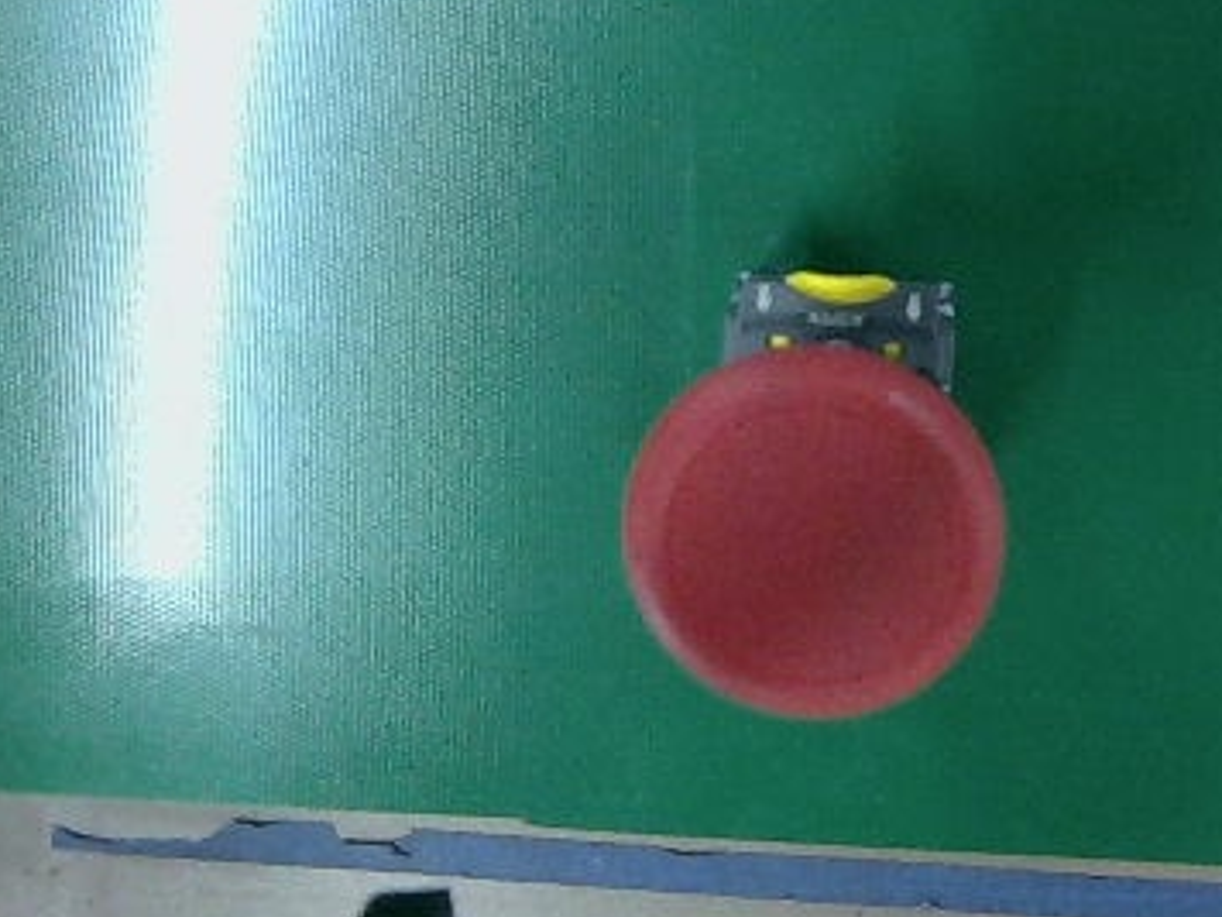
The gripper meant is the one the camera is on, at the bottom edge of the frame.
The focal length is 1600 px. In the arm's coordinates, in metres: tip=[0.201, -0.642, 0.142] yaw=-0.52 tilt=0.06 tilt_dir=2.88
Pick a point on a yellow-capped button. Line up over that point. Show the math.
Yellow-capped button: at (825, 286)
Spot straight below the gripper: (926, 658)
Offset right in the picture ≈ -0.013 m
Offset up in the picture ≈ 0.057 m
Picture right, in the arm's axes = (cos(yaw), sin(yaw)) = (cos(-0.52), sin(-0.52)) = (0.868, -0.497)
Picture up, in the arm's axes = (-sin(yaw), cos(yaw)) = (0.497, 0.868)
Move = offset right × picture right + offset up × picture up = -0.013 × (0.868, -0.497) + 0.057 × (0.497, 0.868) = (0.017, 0.056) m
Goal = tip + move = (0.201, -0.642) + (0.017, 0.056) = (0.218, -0.586) m
Distance to move = √(0.017² + 0.056²) = 0.059 m
Lined up before the move (within 0.02 m)? 0.059 ≥ 0.02, so no
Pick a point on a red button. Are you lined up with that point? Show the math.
Red button: at (811, 503)
Spot straight below the gripper: (926, 658)
Offset right in the picture ≈ -0.012 m
Offset up in the picture ≈ 0.037 m
Picture right, in the arm's axes = (cos(yaw), sin(yaw)) = (cos(-0.52), sin(-0.52)) = (0.868, -0.497)
Picture up, in the arm's axes = (-sin(yaw), cos(yaw)) = (0.497, 0.868)
Move = offset right × picture right + offset up × picture up = -0.012 × (0.868, -0.497) + 0.037 × (0.497, 0.868) = (0.008, 0.038) m
Goal = tip + move = (0.201, -0.642) + (0.008, 0.038) = (0.209, -0.604) m
Distance to move = √(0.008² + 0.038²) = 0.039 m
Lined up (within 0.02 m)? 0.039 ≥ 0.02, so no
